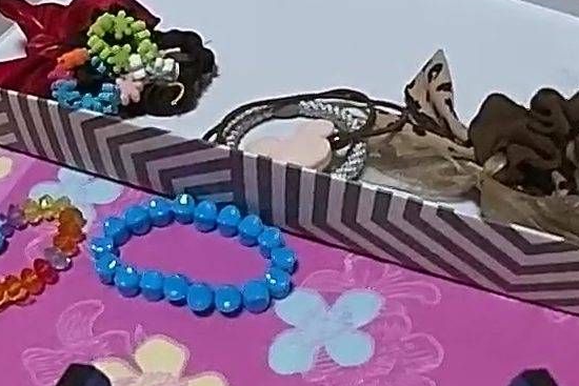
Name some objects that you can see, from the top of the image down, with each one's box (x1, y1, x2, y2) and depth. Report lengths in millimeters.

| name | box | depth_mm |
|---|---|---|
| green beaded hair tie | [85, 11, 160, 74] | 282 |
| blue beaded bracelet | [89, 194, 298, 317] | 212 |

